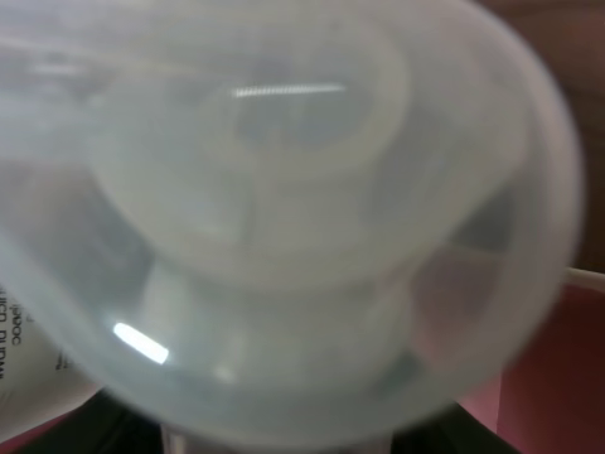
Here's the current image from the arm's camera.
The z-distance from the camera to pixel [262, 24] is 9.3 inches.
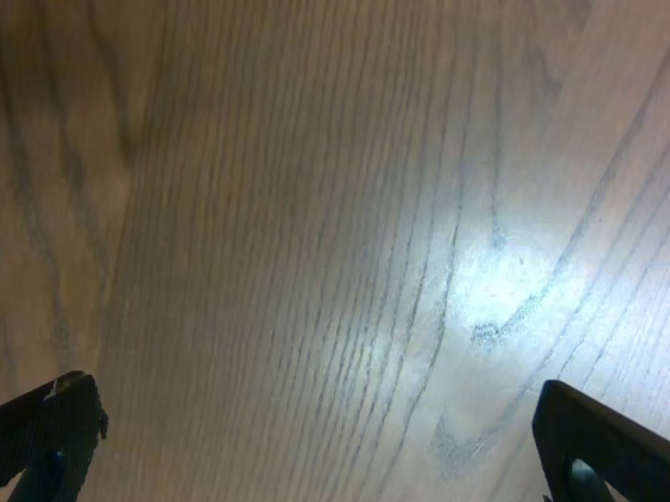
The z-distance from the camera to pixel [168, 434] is 8.8 inches.
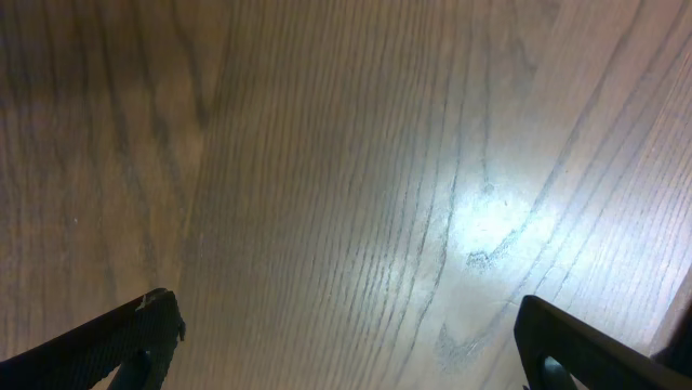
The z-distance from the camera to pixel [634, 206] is 9.7 inches.
